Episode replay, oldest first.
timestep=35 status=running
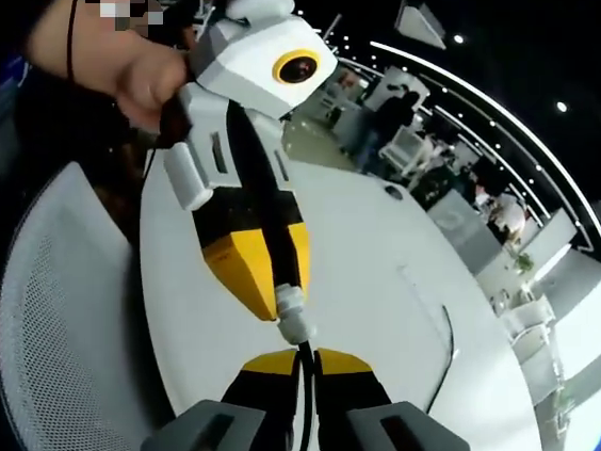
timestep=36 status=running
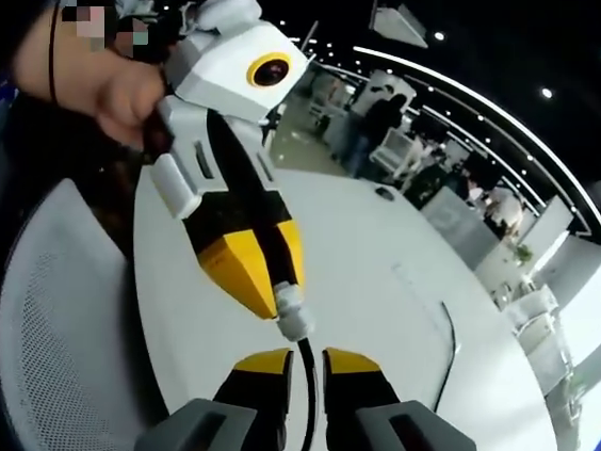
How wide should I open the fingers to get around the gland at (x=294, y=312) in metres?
0.016 m
